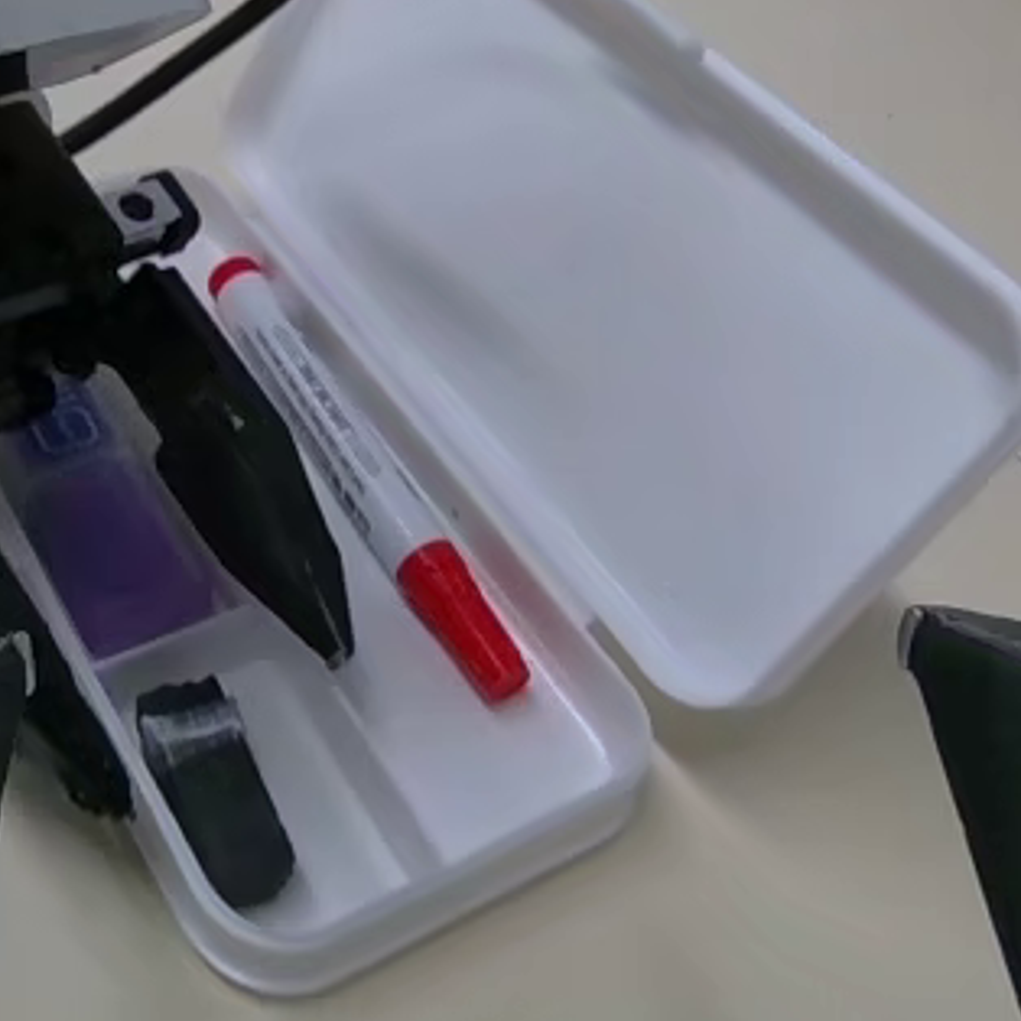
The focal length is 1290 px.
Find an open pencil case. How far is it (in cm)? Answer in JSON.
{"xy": [690, 333], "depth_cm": 22.7}
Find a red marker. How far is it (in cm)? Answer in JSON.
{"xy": [343, 469], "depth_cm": 26.8}
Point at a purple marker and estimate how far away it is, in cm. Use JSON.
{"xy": [105, 538], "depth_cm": 24.9}
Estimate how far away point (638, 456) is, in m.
0.234
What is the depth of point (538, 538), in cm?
24.7
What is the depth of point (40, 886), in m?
0.205
